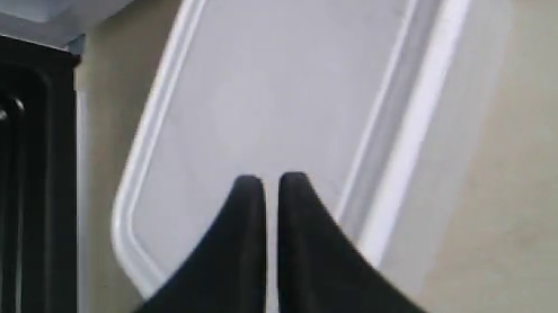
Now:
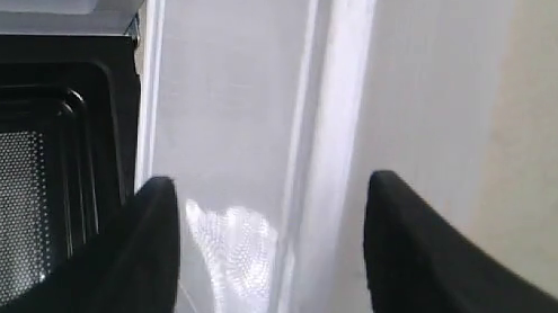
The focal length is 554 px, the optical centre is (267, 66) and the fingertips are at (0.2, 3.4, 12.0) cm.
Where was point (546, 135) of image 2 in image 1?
[504, 182]
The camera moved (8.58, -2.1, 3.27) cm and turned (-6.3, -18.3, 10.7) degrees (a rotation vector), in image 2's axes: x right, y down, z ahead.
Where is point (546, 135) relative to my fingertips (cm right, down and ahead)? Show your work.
Match in image 1: (504, 182)
Lens distortion: small
Corrected for the turn = (504, 182) rotated by (6.3, 18.3, -10.7) degrees = (767, 64)
Shift in x = 767 − 546 = 221 px
Pixels from centre = 767 − 267 = 500 px
Depth = (focal length × move right − pixels from centre × move ahead) ÷ shift = (554 × 8.58 − 500 × 3.27) ÷ 221 = (4753.32 − 1635) ÷ 221 = 3118.32 ÷ 221 = 14.1 cm
Right of the camera = (x − centre x) × depth ÷ focal length = (546 − 267) × 14.1 ÷ 554 = 7.1 cm
Down from the camera = (y − centre y) × depth ÷ focal length = (135 − 66) × 14.1 ÷ 554 = 1.8 cm
From the fingertips = (right, down, depth) − fingertips = (7.1, 1.8, 14.1) − (0.2, 3.4, 12.0) = (6.9, -1.6, 2.1) cm
Is that point where the fingertips would close? no
